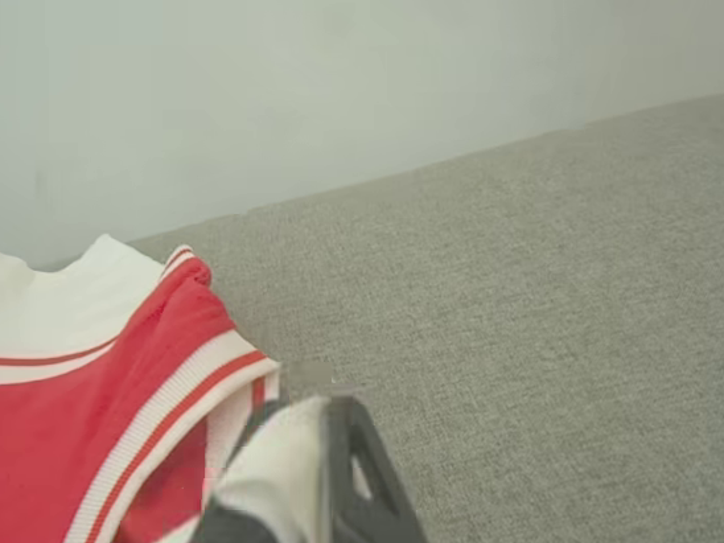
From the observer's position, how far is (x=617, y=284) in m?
0.22

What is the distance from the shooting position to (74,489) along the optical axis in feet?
0.52

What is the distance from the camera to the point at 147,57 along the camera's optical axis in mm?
464

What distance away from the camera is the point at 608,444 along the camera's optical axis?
0.519 ft

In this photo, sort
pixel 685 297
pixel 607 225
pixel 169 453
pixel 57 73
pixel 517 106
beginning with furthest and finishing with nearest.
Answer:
1. pixel 517 106
2. pixel 57 73
3. pixel 607 225
4. pixel 685 297
5. pixel 169 453

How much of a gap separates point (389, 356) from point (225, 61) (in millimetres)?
334

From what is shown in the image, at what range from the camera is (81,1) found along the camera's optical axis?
1.459 feet

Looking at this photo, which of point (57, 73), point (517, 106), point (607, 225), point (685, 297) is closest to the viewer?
point (685, 297)

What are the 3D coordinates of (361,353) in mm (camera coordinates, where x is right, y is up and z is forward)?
(0, -26, 205)

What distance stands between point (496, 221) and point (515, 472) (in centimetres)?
14.2

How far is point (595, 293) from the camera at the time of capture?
0.22 m

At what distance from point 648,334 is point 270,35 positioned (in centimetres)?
35.8

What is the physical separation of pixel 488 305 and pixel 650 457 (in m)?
0.08

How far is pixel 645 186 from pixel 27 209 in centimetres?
41.8

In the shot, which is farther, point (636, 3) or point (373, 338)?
point (636, 3)

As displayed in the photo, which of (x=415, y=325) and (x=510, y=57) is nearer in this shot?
(x=415, y=325)

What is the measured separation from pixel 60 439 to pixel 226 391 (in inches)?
2.24

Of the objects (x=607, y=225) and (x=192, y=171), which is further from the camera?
(x=192, y=171)

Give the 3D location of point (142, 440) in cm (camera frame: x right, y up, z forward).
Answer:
(-5.6, -4.3, 16.0)

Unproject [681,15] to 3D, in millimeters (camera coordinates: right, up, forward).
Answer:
(227, 179, 508)

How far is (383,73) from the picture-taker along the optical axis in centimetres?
49.2

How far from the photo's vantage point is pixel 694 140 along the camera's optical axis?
337 millimetres

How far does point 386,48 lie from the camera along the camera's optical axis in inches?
19.14
